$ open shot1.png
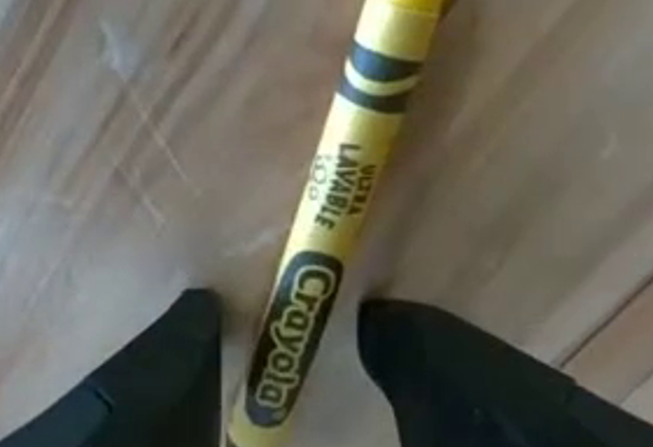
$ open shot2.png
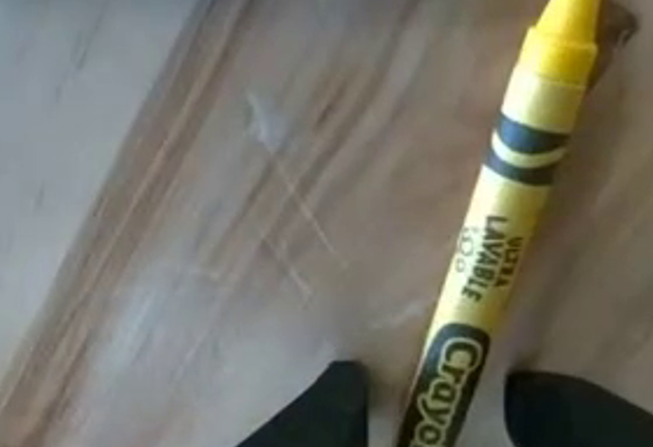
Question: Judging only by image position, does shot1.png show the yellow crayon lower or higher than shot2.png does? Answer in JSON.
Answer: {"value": "higher"}

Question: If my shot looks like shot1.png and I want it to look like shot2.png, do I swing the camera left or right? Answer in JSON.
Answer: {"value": "left"}

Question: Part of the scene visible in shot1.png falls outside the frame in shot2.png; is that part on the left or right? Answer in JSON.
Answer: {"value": "right"}

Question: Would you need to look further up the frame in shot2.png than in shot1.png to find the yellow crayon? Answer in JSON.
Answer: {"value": "no"}

